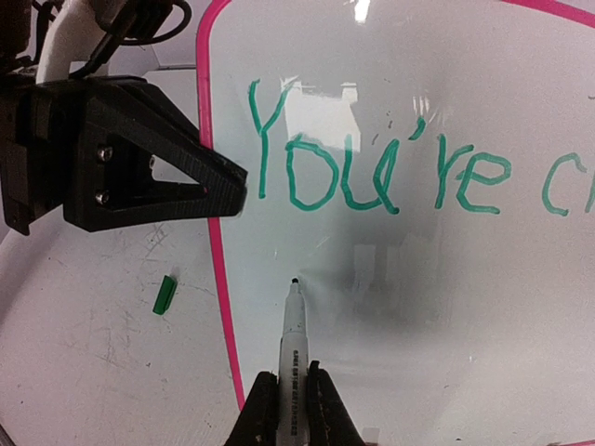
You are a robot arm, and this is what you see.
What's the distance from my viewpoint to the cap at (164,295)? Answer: 310 millimetres
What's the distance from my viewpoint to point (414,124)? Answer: 109 millimetres
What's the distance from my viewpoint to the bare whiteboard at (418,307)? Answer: 137 millimetres
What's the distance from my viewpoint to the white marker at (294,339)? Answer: 103 millimetres
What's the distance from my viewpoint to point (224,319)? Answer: 176 millimetres
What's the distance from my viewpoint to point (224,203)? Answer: 136 millimetres
